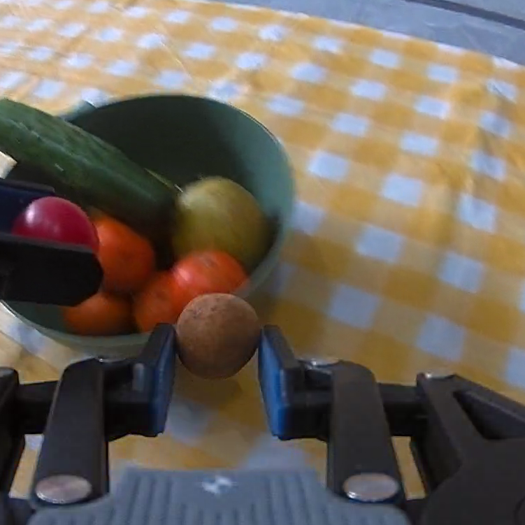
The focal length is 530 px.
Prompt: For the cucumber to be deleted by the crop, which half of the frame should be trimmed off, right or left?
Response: left

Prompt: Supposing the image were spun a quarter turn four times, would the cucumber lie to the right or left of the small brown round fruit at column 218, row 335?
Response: left

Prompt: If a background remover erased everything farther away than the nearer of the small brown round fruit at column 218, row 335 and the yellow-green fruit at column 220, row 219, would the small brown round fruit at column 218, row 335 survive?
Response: yes

